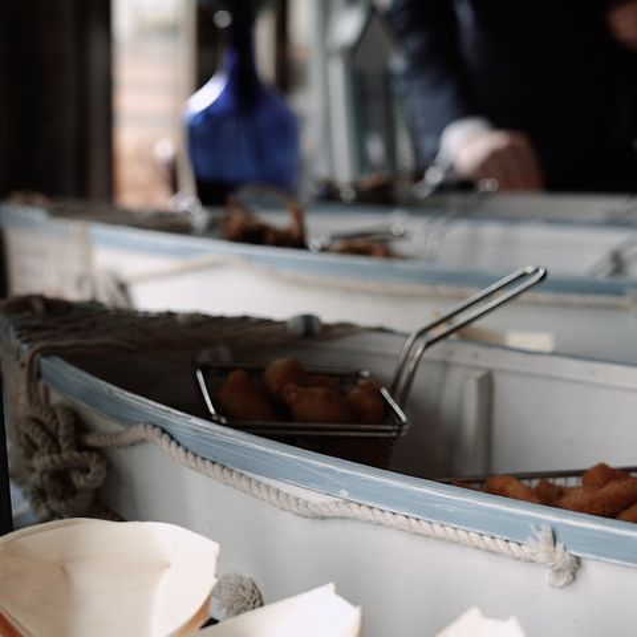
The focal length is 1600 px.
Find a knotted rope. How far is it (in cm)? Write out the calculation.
Pixel: (345, 507)
Opposite edges: (82, 435), (576, 571)
Apparent span = sqrt((576 - 82)^2 + (571 - 435)^2) = 512 px
True span ≈ 23.8 cm
Depth = focal length * true span / apparent span = 1600 * 23.8 / 512 = 74.4 cm
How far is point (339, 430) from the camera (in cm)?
92.4
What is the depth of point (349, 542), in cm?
75.2
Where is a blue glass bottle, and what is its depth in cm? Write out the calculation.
Pixel: (240, 122)
Opposite edges: (235, 3), (243, 183)
Apparent span = sqrt((243 - 235)^2 + (183 - 3)^2) = 180 px
True span ≈ 21.5 cm
Depth = focal length * true span / apparent span = 1600 * 21.5 / 180 = 191.1 cm
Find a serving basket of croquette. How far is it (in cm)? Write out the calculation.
Pixel: (339, 393)
Opposite edges: (219, 422), (543, 279)
Apparent span = sqrt((543 - 219)^2 + (422 - 279)^2) = 354 px
True span ≈ 20.9 cm
Depth = focal length * true span / apparent span = 1600 * 20.9 / 354 = 94.5 cm
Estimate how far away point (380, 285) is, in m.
1.266
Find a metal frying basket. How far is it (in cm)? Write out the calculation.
Pixel: (394, 397)
Opposite edges: (222, 424), (543, 278)
Apparent span = sqrt((543 - 222)^2 + (424 - 278)^2) = 353 px
True span ≈ 21.0 cm
Depth = focal length * true span / apparent span = 1600 * 21.0 / 353 = 95.2 cm
